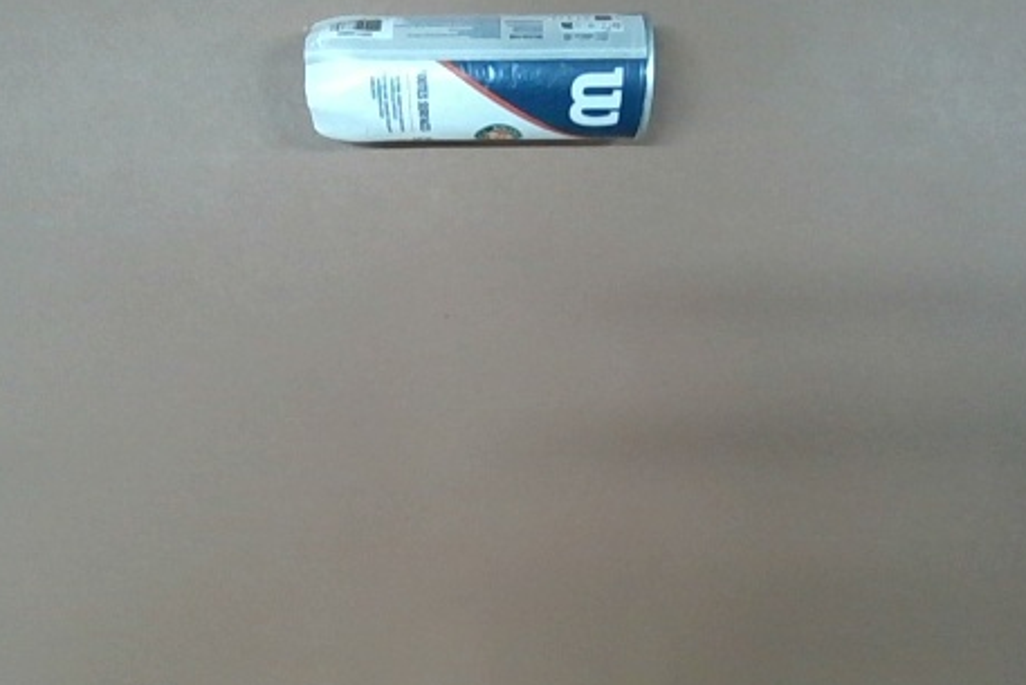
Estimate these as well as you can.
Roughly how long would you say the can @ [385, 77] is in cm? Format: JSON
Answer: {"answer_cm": 20.7}
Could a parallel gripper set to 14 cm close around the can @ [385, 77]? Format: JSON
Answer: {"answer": true}
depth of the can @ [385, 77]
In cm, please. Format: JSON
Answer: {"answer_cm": 51.7}
